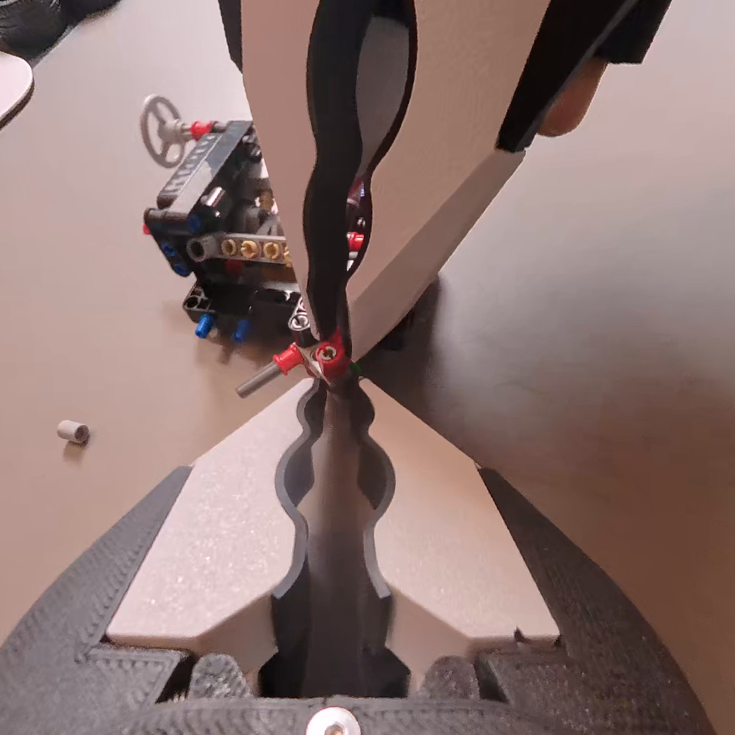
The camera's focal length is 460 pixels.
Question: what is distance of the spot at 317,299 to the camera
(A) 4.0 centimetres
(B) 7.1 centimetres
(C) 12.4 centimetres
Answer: (C)

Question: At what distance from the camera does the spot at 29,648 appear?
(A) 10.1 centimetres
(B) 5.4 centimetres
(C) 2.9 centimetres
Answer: (B)

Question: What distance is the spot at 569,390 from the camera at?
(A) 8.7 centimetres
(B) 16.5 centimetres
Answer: (B)

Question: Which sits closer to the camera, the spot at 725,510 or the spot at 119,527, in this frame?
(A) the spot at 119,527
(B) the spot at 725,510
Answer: (A)

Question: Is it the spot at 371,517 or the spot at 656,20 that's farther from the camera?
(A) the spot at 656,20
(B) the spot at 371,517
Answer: (B)

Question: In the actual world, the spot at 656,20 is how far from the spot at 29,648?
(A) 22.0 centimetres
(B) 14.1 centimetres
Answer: (B)

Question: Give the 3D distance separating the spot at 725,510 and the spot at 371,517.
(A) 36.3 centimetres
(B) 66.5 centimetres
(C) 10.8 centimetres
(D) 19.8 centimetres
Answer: (C)

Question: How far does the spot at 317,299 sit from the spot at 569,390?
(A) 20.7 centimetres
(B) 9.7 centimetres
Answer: (B)

